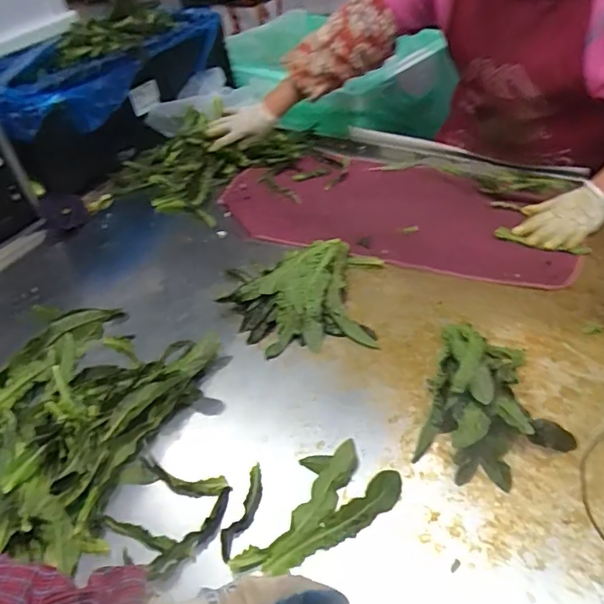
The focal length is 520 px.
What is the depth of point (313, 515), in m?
0.571
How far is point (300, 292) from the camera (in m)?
0.805
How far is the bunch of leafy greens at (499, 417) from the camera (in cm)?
63.5
